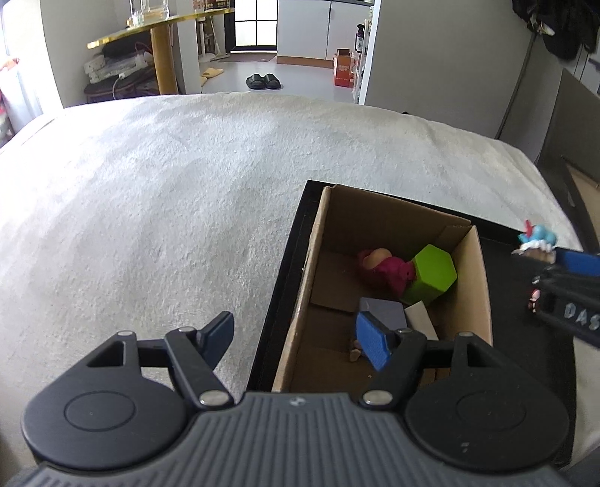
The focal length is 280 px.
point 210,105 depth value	60.1cm
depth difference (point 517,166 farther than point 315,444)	46.2cm
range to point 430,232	25.4cm
